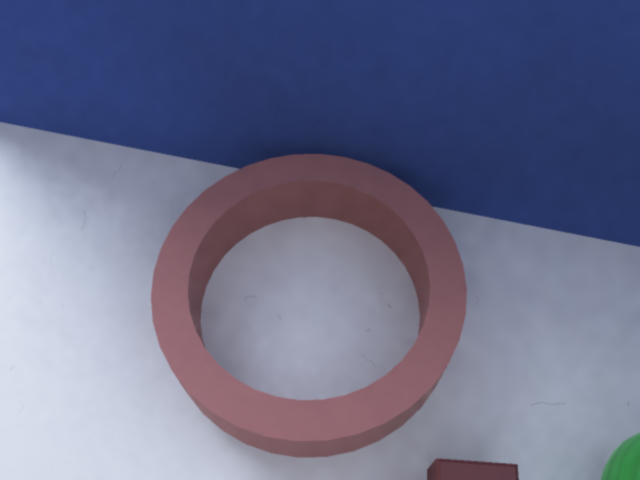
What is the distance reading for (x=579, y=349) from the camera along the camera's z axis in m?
0.213

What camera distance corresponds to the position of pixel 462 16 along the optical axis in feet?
0.537

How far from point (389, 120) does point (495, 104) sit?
34 mm

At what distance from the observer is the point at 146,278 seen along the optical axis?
0.227 meters

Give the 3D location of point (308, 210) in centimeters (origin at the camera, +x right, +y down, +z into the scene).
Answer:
(-0.4, -1.1, 23.5)

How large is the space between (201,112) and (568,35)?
12.3 cm

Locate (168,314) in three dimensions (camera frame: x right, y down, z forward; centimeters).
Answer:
(-4.6, 2.3, 19.4)

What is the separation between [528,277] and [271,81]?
0.371 feet

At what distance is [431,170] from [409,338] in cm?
5.9

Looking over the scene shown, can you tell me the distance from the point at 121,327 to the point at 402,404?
0.100 m

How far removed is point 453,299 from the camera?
0.196 m

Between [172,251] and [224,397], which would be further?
[172,251]

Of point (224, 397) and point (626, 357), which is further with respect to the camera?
point (626, 357)

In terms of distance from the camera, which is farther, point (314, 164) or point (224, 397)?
point (314, 164)

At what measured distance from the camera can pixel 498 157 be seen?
20.8 centimetres

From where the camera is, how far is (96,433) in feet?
0.656

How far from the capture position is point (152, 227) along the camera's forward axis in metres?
0.237

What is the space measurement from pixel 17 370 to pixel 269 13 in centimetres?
14.1

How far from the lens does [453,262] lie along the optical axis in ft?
0.664

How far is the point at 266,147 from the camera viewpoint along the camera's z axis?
0.233m

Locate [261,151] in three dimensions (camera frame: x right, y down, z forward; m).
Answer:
(-0.022, -0.033, 0.236)
